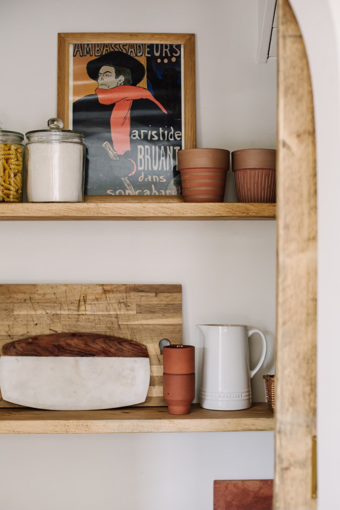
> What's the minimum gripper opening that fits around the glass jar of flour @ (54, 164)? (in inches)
5.1
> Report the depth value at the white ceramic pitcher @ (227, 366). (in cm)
175.5
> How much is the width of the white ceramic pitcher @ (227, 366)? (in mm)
129
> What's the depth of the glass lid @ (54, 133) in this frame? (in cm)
172.3
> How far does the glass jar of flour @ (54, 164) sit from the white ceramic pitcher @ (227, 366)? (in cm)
60.2
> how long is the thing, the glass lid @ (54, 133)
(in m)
0.124
